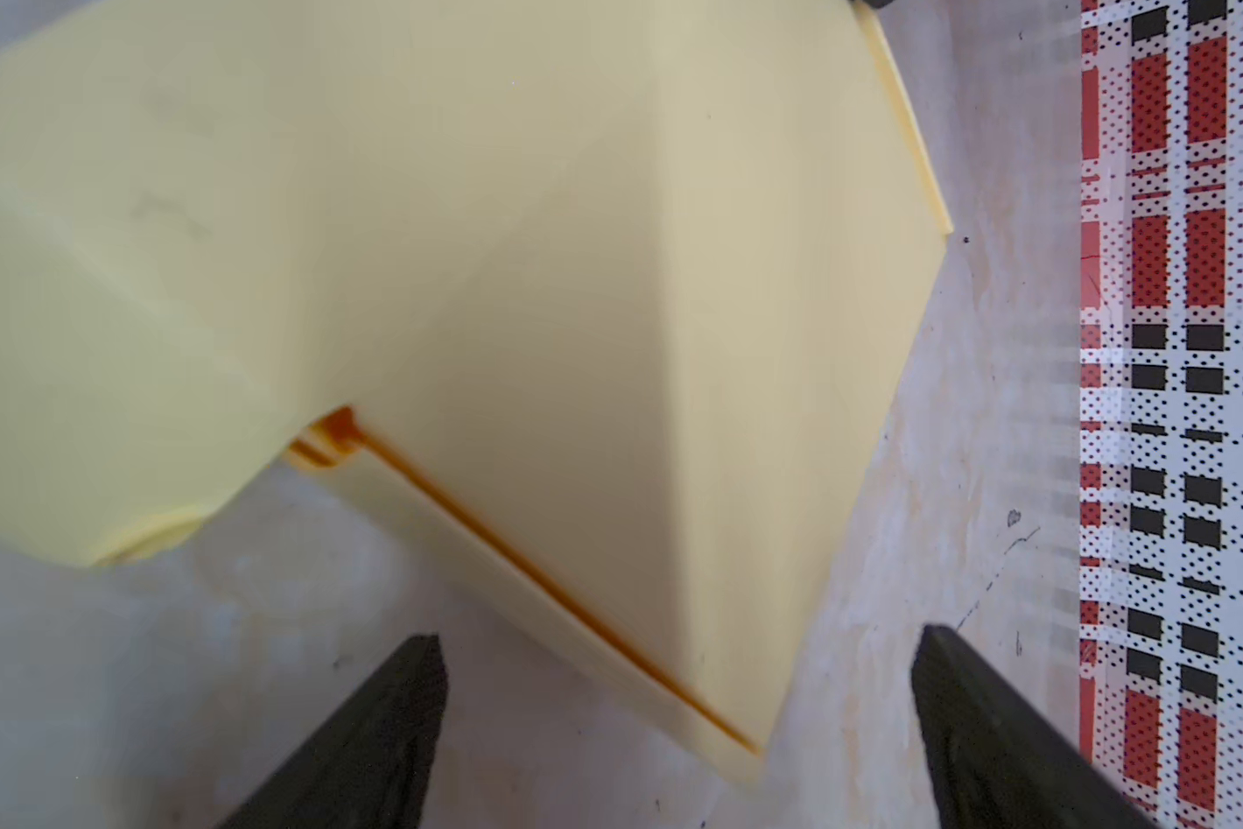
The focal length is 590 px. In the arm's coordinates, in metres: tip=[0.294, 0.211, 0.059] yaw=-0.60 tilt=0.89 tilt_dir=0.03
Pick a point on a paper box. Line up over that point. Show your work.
Paper box: at (458, 189)
Spot straight below the gripper: (651, 664)
Error right in the picture ≈ -0.034 m
Error up in the picture ≈ 0.069 m
Picture right, in the arm's axes = (cos(yaw), sin(yaw)) = (cos(-0.60), sin(-0.60)) = (0.825, -0.565)
Picture up, in the arm's axes = (-sin(yaw), cos(yaw)) = (0.565, 0.825)
Move = error right · picture right + error up · picture up = -0.034 · (0.825, -0.565) + 0.069 · (0.565, 0.825) = (0.011, 0.076) m
New position = tip + move = (0.294, 0.211) + (0.011, 0.076) = (0.305, 0.287) m
Length of the move = √(0.011² + 0.076²) = 0.077 m
Lined up before moving (within 0.02 m)? 0.077 ≥ 0.02, so no
